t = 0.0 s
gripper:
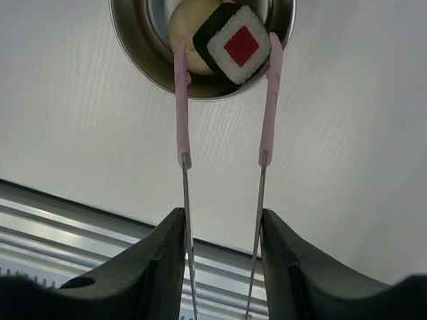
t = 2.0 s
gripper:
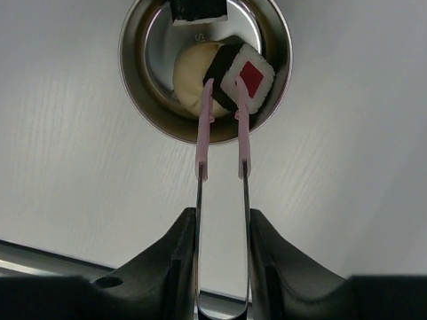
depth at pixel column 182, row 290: 3.5 inches
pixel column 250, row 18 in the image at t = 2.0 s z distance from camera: 10.4 inches
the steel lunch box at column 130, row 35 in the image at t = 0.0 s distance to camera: 9.7 inches
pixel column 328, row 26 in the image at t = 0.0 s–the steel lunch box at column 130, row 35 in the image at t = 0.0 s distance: 6.1 inches
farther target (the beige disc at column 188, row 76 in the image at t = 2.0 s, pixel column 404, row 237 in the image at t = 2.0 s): pixel column 404, row 237 in the image at t = 2.0 s
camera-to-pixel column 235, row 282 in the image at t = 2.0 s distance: 15.0 inches
